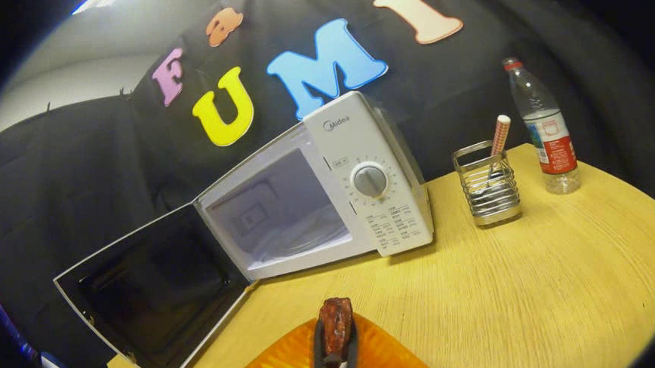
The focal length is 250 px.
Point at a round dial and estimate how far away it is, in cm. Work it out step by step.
Pixel: (369, 178)
Edges: (353, 170), (387, 187)
Size in the image = sqrt((387 - 353)**2 + (187 - 170)**2) = 38 px
Actual size ~ 4.5 cm
Depth = focal length * actual size / size in the image = 250 * 4.5 / 38 = 29.6 cm
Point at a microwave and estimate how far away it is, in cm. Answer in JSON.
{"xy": [336, 161], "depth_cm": 28.3}
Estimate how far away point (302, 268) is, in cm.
41.9
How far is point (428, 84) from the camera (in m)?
0.513
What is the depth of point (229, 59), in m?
0.707
